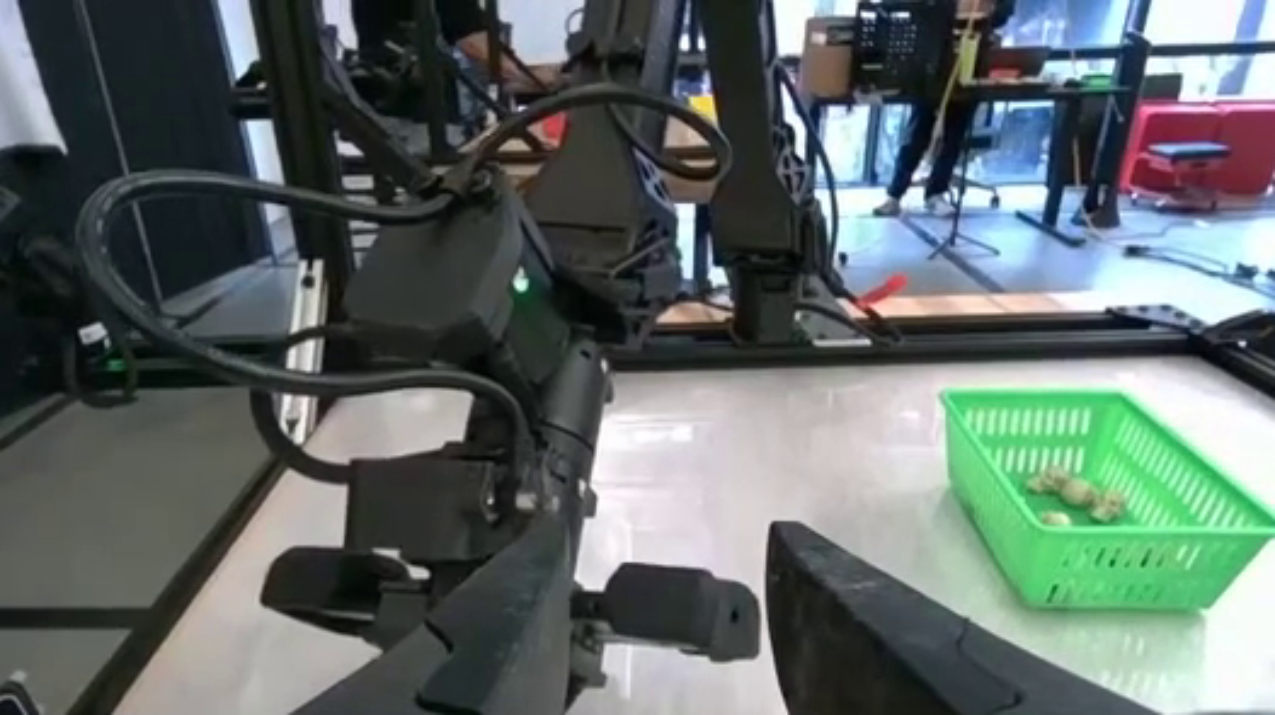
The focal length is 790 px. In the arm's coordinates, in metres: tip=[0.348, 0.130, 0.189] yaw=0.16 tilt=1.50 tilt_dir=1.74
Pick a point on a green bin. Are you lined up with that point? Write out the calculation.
Green bin: pixel (1152, 561)
Where the gripper would land, going straight down: below the picture
Gap right in the picture ≈ 0.231 m
Gap up in the picture ≈ 0.214 m
Picture right, in the arm's axes = (cos(yaw), sin(yaw)) = (cos(0.16), sin(0.16)) = (0.987, 0.159)
Picture up, in the arm's axes = (-sin(yaw), cos(yaw)) = (-0.159, 0.987)
Move = gap right × picture right + gap up × picture up = 0.231 × (0.987, 0.159) + 0.214 × (-0.159, 0.987) = (0.194, 0.248) m
Goal = tip + move = (0.348, 0.130) + (0.194, 0.248) = (0.542, 0.378) m
Distance to move = √(0.194² + 0.248²) = 0.315 m
Lined up (within 0.02 m)? 0.315 ≥ 0.02, so no
